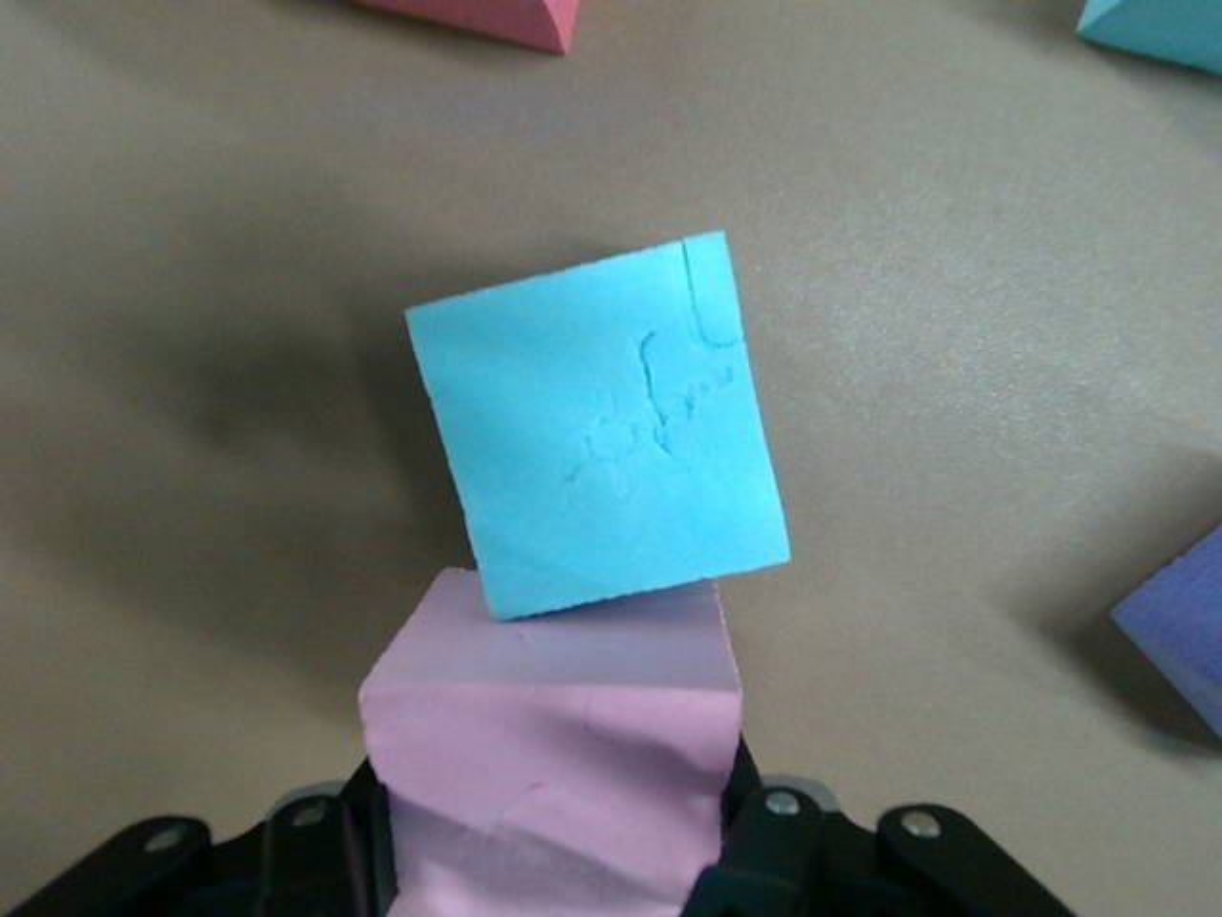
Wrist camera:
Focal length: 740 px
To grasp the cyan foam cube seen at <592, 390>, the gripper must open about six centimetres.
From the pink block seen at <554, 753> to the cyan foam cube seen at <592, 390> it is six centimetres.
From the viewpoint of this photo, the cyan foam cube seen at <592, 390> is thirteen centimetres away.
